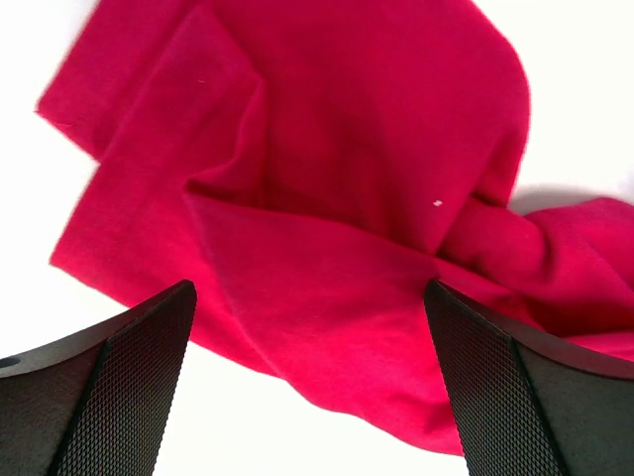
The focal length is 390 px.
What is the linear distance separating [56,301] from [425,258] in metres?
0.19

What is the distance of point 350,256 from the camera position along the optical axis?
139 millimetres

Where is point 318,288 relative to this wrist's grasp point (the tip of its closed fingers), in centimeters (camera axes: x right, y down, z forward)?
(0.4, 0.0, -0.2)

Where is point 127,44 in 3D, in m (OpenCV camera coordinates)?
(-0.063, -0.065, 0.128)

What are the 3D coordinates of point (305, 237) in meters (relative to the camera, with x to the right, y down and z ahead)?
(-0.004, -0.001, 0.135)

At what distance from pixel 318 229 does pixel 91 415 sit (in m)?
0.08

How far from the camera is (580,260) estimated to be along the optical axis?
0.13 metres

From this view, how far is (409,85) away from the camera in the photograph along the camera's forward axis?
4.53 inches

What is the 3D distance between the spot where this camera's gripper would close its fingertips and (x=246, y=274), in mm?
25

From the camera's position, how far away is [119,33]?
4.98 inches

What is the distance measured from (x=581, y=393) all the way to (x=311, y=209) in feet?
0.32

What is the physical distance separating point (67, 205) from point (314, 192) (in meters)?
0.11

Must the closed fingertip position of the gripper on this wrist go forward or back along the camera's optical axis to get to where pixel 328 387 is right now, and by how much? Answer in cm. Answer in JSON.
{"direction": "forward", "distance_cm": 3.8}

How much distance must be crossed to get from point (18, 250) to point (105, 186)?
3.19 inches

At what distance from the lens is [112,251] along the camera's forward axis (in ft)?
0.53

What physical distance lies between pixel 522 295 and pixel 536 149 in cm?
5.2

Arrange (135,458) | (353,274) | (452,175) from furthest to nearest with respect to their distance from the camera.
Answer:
1. (353,274)
2. (452,175)
3. (135,458)

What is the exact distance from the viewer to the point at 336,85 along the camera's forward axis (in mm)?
125

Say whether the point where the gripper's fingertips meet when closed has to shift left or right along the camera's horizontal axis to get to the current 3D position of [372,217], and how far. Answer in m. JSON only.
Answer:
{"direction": "right", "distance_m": 0.023}

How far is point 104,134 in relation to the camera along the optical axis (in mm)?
143

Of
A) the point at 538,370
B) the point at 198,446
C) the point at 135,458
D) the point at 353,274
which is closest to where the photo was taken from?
the point at 538,370

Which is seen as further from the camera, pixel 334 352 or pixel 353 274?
pixel 334 352

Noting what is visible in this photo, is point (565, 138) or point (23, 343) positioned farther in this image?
point (23, 343)

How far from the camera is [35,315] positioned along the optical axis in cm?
21.2

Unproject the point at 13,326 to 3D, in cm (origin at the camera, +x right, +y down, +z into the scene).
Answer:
(-17.4, 4.9, 21.9)

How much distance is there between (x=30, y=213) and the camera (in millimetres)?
175

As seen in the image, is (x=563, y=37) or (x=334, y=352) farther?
(x=334, y=352)
